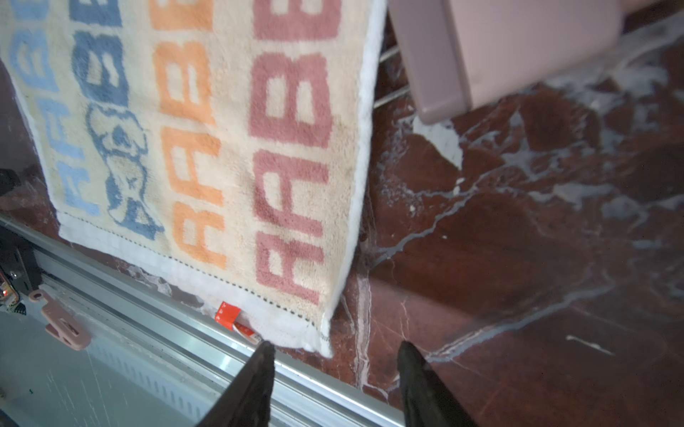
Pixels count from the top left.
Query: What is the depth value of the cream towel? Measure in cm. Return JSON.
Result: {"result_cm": 12.9}
